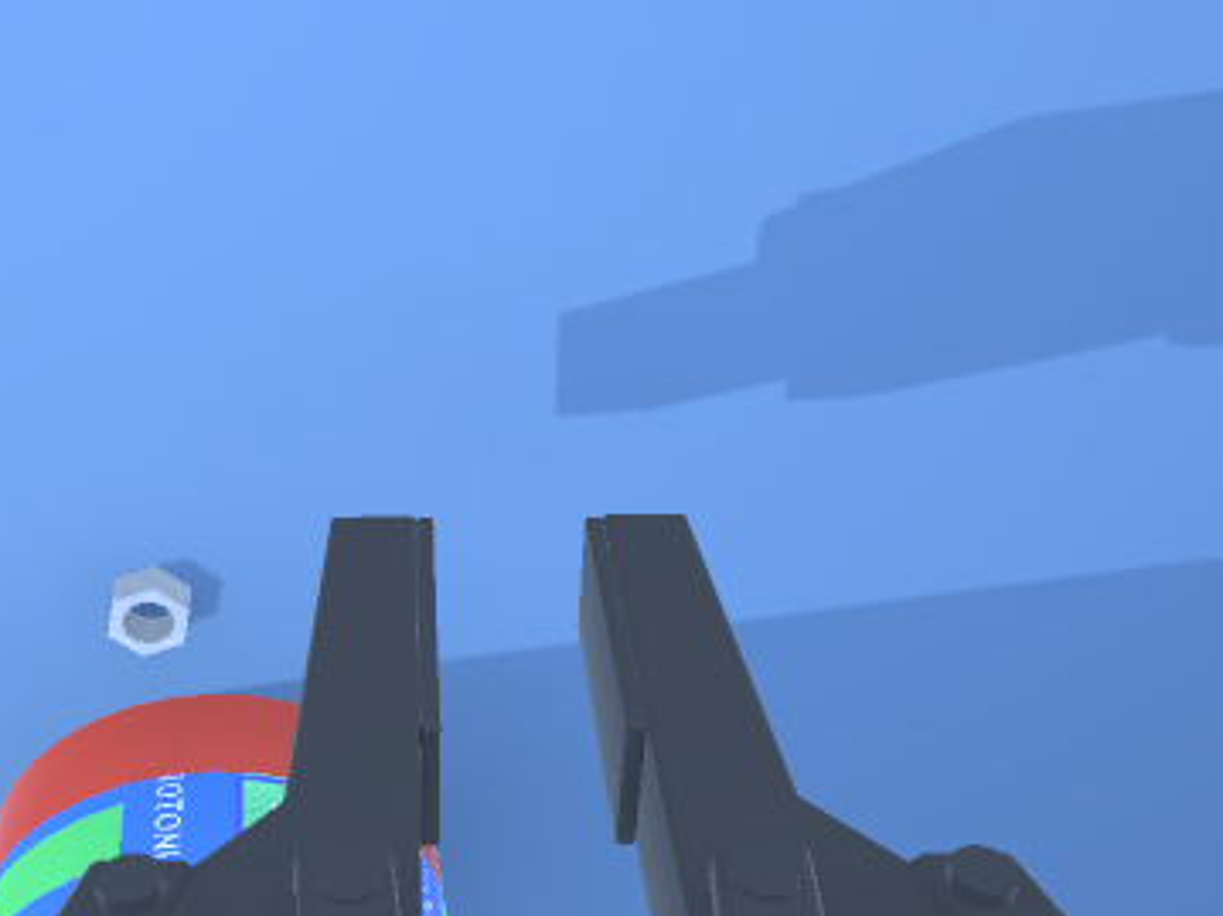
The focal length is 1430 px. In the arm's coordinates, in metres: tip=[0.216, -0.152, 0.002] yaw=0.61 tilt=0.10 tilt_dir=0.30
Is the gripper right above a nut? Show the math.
Nut: at (141, 628)
Spot straight below the gripper: (463, 403)
Error right in the picture ≈ -0.042 m
Error up in the picture ≈ -0.030 m
Picture right, in the arm's axes = (cos(yaw), sin(yaw)) = (cos(0.61), sin(0.61)) = (0.820, 0.573)
Picture up, in the arm's axes = (-sin(yaw), cos(yaw)) = (-0.573, 0.820)
Move = error right × picture right + error up × picture up = -0.042 × (0.820, 0.573) + (-0.030) × (-0.573, 0.820) = (-0.017, -0.049) m
Goal = tip + move = (0.216, -0.152) + (-0.017, -0.049) = (0.199, -0.201) m
Length of the move = √((-0.017)² + (-0.049)²) = 0.052 m
Lined up (within 0.02 m)? 0.052 ≥ 0.02, so no
